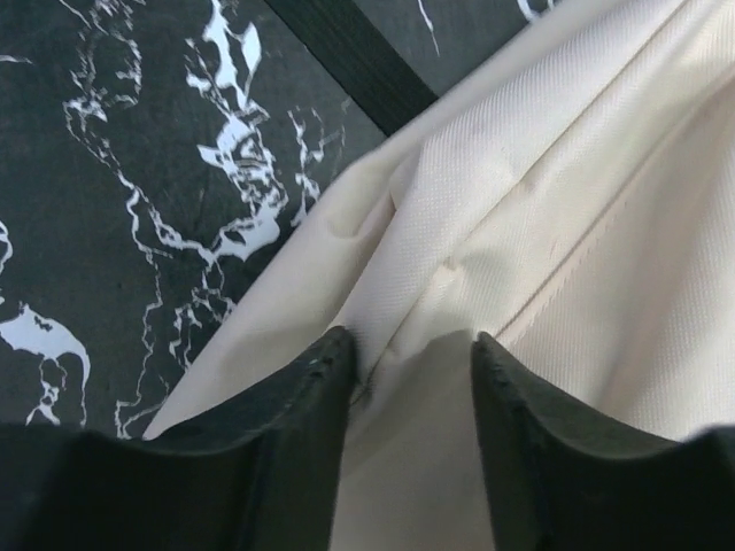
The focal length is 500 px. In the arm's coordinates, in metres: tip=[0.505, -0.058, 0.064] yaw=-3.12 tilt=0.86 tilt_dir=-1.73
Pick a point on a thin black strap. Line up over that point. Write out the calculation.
Thin black strap: at (331, 25)
Going straight down, the gripper lands at: (410, 339)
Offset right in the image ≈ -0.022 m
Offset up in the image ≈ 0.112 m
Image right, in the arm's axes = (cos(yaw), sin(yaw)) = (cos(-3.12), sin(-3.12)) = (-1.000, -0.022)
Image up, in the arm's axes = (-sin(yaw), cos(yaw)) = (0.022, -1.000)
Move = offset right × image right + offset up × image up = -0.022 × (-1.000, -0.022) + 0.112 × (0.022, -1.000) = (0.024, -0.112) m
Goal = tip + move = (0.505, -0.058) + (0.024, -0.112) = (0.529, -0.170) m
Length of the move = √(0.024² + (-0.112)²) = 0.115 m
Lined up before the move (within 0.02 m)? 0.115 ≥ 0.02, so no
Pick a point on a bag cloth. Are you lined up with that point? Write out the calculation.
Bag cloth: at (635, 209)
Going straight down, the gripper lands at: (410, 339)
Offset right in the image ≈ 0.077 m
Offset up in the image ≈ 0.040 m
Image right, in the arm's axes = (cos(yaw), sin(yaw)) = (cos(-3.12), sin(-3.12)) = (-1.000, -0.022)
Image up, in the arm's axes = (-sin(yaw), cos(yaw)) = (0.022, -1.000)
Move = offset right × image right + offset up × image up = 0.077 × (-1.000, -0.022) + 0.040 × (0.022, -1.000) = (-0.076, -0.042) m
Goal = tip + move = (0.505, -0.058) + (-0.076, -0.042) = (0.429, -0.100) m
Length of the move = √((-0.076)² + (-0.042)²) = 0.087 m
Lined up (within 0.02 m)? 0.087 ≥ 0.02, so no
